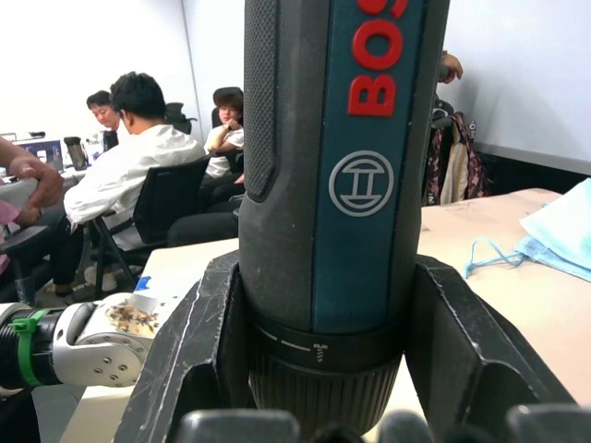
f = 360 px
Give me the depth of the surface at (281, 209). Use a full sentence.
From the look of it, the surface at (281, 209) is 64 mm from the camera.
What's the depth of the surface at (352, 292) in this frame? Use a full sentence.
The range from the camera to the surface at (352, 292) is 67 mm.
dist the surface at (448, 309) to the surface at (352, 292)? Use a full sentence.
Taking depth into account, the surface at (448, 309) and the surface at (352, 292) are 17 mm apart.
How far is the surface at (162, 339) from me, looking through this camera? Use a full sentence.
The photo places the surface at (162, 339) at a depth of 62 mm.
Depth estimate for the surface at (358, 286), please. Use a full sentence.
The surface at (358, 286) has a depth from the camera of 66 mm.
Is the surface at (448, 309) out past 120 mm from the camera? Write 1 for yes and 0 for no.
0
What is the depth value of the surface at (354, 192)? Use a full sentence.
The range from the camera to the surface at (354, 192) is 61 mm.
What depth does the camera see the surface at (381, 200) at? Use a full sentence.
Measured from the camera, the surface at (381, 200) is 62 mm away.
